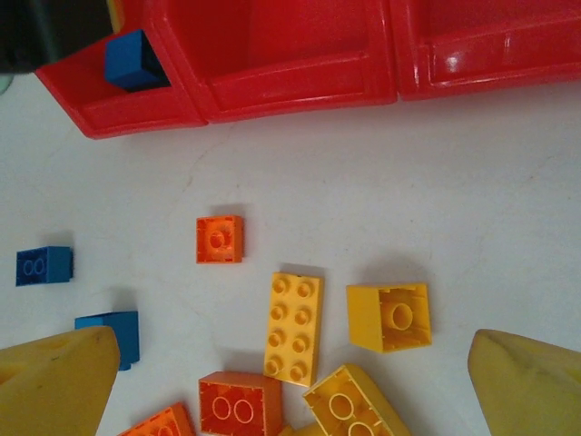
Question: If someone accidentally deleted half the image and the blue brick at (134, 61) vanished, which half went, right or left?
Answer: left

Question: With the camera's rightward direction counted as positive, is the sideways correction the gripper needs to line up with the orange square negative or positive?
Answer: negative

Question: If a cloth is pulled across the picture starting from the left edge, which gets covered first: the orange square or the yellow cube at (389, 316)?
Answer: the orange square

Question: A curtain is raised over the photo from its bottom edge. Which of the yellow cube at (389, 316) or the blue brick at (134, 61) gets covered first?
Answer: the yellow cube

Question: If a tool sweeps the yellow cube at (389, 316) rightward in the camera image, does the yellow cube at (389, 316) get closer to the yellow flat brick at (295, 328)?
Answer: no

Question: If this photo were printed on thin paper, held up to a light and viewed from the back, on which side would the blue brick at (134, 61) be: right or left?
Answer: right

